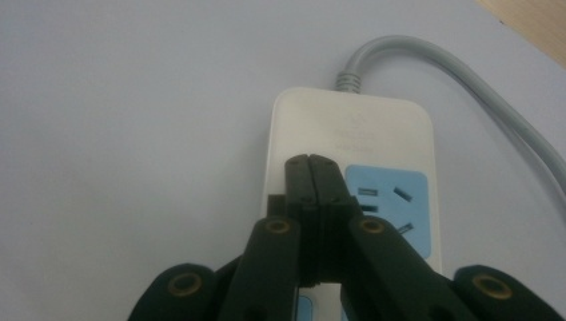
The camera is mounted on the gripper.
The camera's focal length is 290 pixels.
Estimate the distance between the camera and the white power strip at x=347, y=141. Answer in m. Answer in JSON. Answer: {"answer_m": 0.119}
Distance of the surface at x=187, y=155 from the lens, in m? Answer in JSON. Answer: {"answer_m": 0.142}
Who's closer to the camera, the surface at x=467, y=289 or the surface at x=513, y=205? Answer in JSON. Answer: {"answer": "surface at x=467, y=289"}
How far back from the lens is the surface at x=122, y=82, in m? Answer in JSON. Answer: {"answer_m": 0.149}
How far into the scene is the surface at x=503, y=60, counting from the camera, in m? Answer in JSON. Answer: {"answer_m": 0.177}
More than 0.092 metres between the camera and the surface at x=462, y=181? Answer in JSON. Answer: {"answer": true}
Straight-line distance, the white power strip at x=347, y=141 to the surface at x=462, y=181, in m? Answer in JSON. Answer: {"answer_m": 0.078}
Find the distance between the surface at x=222, y=62 and the camera. Answer in m. Answer in JSON. Answer: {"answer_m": 0.158}
